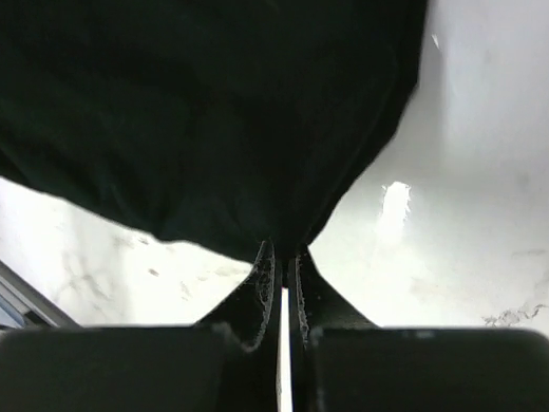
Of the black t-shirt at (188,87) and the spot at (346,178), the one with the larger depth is the black t-shirt at (188,87).
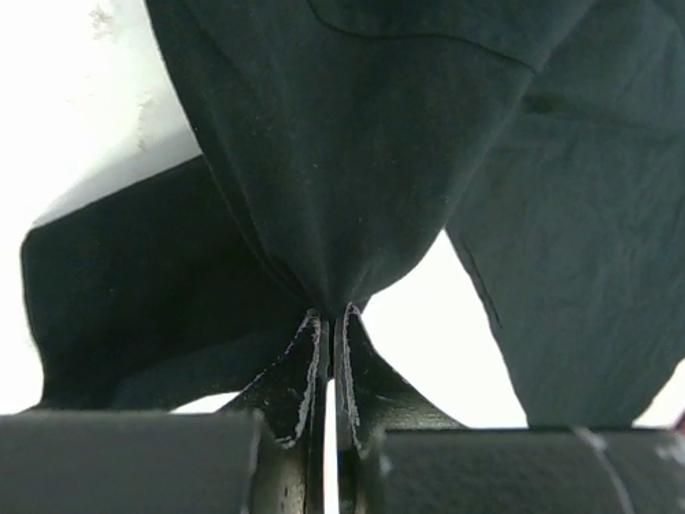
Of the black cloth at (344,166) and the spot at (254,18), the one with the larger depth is the black cloth at (344,166).
